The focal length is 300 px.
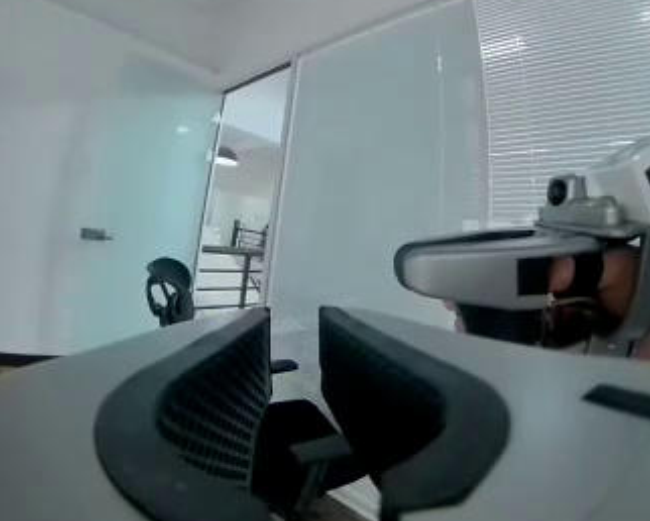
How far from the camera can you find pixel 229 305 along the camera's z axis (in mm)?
2916

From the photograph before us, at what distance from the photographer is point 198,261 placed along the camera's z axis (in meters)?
2.39

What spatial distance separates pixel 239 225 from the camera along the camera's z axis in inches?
98.10

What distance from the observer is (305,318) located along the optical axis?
160.5cm

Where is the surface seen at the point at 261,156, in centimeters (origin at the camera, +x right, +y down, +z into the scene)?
(-49.8, -80.4, 226.2)

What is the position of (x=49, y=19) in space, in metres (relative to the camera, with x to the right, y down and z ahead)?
(-1.849, -1.463, 1.102)

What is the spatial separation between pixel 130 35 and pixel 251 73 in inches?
39.41

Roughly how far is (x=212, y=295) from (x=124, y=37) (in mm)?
2322

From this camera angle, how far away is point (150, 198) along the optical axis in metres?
1.97

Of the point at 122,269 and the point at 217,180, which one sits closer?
the point at 122,269

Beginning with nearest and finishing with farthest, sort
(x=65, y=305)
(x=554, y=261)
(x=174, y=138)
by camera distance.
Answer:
(x=554, y=261)
(x=65, y=305)
(x=174, y=138)

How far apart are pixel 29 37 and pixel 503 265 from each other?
255.0 centimetres

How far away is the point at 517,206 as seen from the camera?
993 mm

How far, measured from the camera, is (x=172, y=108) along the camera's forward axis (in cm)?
193.0

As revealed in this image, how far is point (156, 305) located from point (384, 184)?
3.309 ft

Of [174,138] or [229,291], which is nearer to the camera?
[174,138]

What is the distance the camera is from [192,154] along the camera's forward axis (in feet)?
7.00

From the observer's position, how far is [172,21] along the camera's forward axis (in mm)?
1764

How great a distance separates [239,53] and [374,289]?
6.866 feet

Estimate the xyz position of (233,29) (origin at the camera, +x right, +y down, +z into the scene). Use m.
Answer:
(-0.795, -1.999, 2.076)

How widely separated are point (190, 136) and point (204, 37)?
94.5 centimetres

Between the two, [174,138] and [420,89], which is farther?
[174,138]

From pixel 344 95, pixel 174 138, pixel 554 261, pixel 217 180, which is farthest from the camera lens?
pixel 217 180
